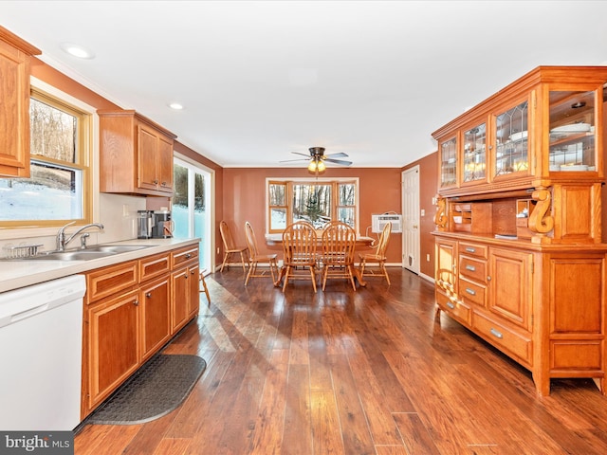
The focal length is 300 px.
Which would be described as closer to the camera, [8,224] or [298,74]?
[8,224]

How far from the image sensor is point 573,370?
1.89 m

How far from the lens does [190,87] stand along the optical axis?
105 inches

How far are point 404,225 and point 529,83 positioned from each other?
14.7 ft

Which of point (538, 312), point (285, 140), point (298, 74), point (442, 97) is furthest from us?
point (285, 140)

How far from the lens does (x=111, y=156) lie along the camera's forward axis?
8.64 ft

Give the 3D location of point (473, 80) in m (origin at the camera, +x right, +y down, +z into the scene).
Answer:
(1.43, -1.24, 2.51)

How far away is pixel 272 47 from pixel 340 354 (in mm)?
2324

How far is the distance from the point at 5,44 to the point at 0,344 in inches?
58.8

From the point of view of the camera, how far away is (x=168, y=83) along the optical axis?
102 inches

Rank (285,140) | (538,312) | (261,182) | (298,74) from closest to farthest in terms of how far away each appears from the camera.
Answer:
(538,312), (298,74), (285,140), (261,182)

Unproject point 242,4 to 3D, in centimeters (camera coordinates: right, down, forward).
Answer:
(-33, -121, 162)

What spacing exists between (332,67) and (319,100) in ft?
2.02

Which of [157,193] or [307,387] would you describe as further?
[157,193]

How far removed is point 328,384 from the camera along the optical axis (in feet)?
6.46

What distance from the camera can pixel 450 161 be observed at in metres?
3.13

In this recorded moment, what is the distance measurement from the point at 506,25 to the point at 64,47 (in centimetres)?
285

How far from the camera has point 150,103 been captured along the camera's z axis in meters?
3.03

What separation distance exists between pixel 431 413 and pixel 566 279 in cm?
121

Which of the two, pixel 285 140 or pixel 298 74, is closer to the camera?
pixel 298 74

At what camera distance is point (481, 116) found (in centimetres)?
256

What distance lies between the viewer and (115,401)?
5.86 feet

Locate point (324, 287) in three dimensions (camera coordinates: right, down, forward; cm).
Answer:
(32, 90, 448)
